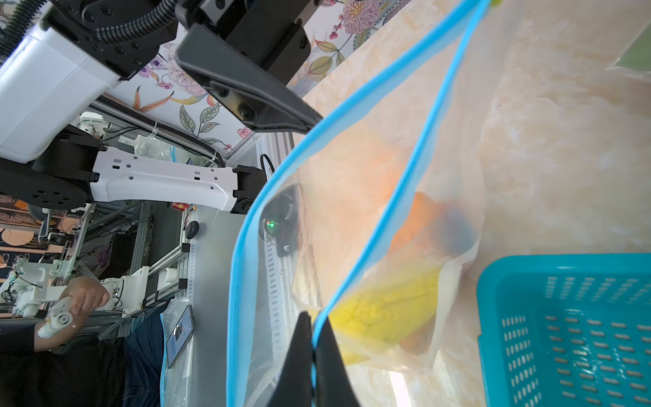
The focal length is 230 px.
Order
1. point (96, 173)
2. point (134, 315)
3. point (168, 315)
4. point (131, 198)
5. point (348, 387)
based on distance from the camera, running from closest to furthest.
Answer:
point (348, 387) → point (96, 173) → point (131, 198) → point (168, 315) → point (134, 315)

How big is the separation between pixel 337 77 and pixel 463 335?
0.516 meters

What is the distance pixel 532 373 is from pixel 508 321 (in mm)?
65

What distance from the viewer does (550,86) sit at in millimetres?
300

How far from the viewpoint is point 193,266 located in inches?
29.47

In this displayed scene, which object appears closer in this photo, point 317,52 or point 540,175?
point 540,175

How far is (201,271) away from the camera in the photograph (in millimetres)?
716

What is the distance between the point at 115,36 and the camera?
155 mm

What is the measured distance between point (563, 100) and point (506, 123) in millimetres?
56

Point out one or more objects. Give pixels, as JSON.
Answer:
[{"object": "orange mango", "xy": [425, 218]}, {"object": "yellow mango", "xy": [385, 313]}]

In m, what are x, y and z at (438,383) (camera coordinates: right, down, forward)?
(0.141, 0.210, 0.304)

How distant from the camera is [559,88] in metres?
0.294

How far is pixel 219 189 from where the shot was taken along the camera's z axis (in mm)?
409

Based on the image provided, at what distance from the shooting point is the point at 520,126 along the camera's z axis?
1.017 feet

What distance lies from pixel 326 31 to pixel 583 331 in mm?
636

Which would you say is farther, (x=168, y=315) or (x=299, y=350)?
(x=168, y=315)

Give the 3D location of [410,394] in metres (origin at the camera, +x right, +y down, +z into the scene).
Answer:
(0.112, 0.234, 0.319)

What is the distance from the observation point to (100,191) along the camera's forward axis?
317 millimetres
